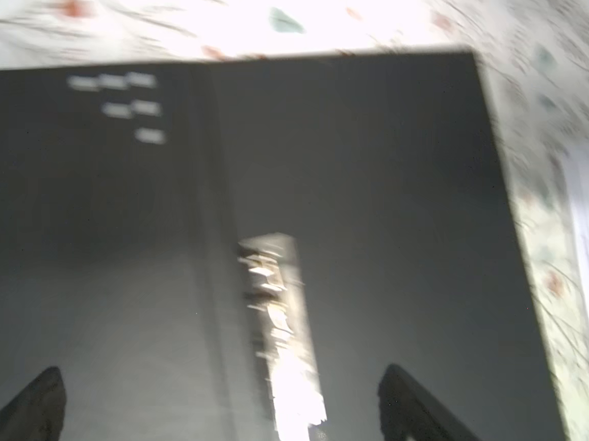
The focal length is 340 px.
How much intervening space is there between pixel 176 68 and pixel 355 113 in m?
0.124

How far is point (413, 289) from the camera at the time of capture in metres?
0.257

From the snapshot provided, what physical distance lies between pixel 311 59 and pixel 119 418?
22.5cm

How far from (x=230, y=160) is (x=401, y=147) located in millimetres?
129

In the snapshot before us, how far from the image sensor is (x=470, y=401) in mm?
275

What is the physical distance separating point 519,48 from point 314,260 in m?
0.271

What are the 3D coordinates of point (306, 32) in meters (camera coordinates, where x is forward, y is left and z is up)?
(0.230, -0.007, 0.119)

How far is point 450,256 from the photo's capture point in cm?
27.6

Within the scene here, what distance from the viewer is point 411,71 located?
0.894 ft

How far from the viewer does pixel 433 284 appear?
0.267m

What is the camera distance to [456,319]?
10.82 inches

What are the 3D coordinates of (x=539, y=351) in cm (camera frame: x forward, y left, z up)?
(31.4, -17.8, -9.0)

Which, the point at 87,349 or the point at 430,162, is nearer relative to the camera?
the point at 87,349

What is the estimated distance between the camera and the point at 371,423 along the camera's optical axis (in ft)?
0.768

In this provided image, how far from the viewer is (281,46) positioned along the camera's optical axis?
0.720 ft

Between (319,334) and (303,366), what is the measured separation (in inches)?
0.77

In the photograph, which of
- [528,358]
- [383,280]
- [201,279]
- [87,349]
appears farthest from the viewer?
[528,358]

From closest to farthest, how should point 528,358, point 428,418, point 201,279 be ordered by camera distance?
point 428,418, point 201,279, point 528,358

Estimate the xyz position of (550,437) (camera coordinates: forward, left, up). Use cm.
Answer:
(31.2, -18.0, -14.6)

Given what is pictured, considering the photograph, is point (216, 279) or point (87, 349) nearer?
point (87, 349)

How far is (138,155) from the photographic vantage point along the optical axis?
170 mm

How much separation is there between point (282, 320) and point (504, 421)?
187 mm
